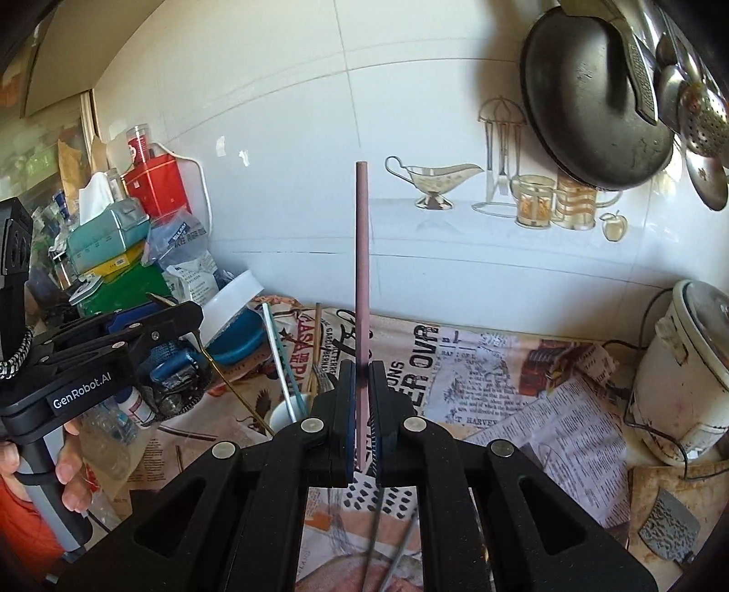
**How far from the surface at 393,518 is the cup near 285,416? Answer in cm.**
About 19 cm.

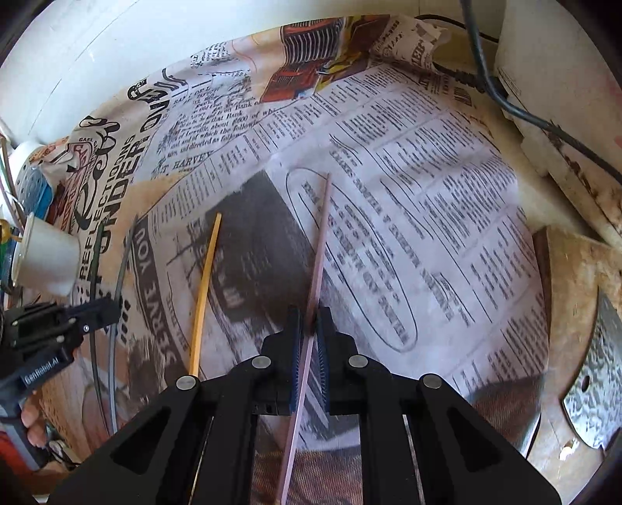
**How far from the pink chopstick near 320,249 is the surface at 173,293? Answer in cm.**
About 11 cm.

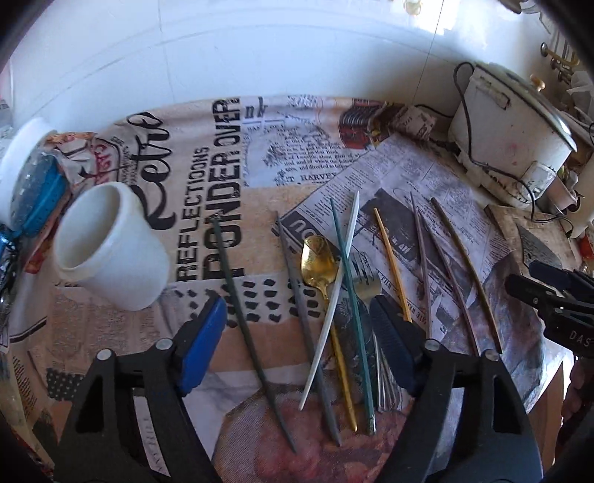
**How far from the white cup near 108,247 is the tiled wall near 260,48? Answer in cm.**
About 32 cm.

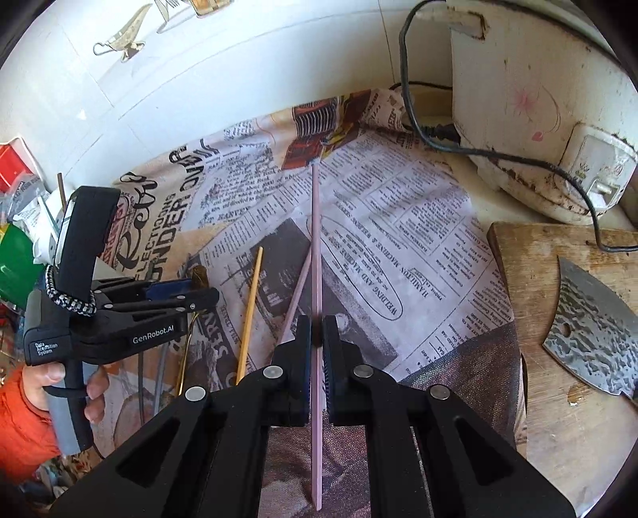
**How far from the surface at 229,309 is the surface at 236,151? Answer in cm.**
About 27 cm.

